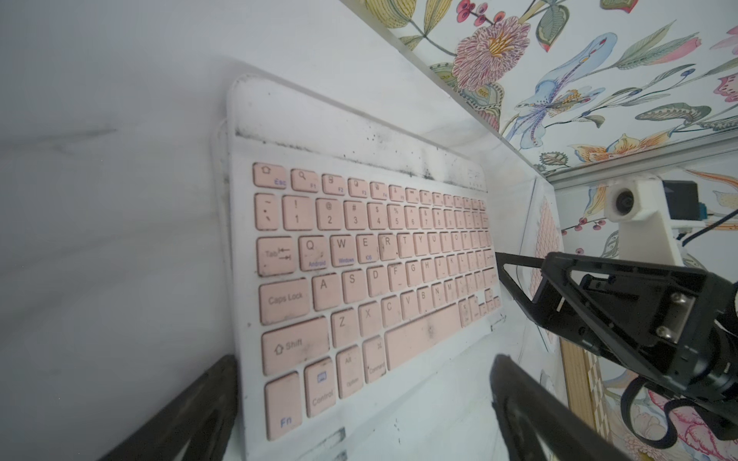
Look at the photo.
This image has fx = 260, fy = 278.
how far to the pink keypad @ (371, 271) from gripper tips in each direction

0 cm to the right, 0 cm up, 5 cm forward.

